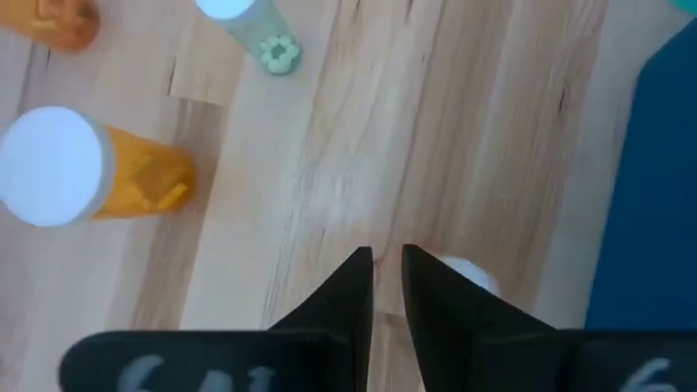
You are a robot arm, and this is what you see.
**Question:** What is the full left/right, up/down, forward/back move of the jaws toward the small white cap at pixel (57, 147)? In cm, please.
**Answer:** About 11.4 cm left, 3.0 cm up and 2.5 cm forward.

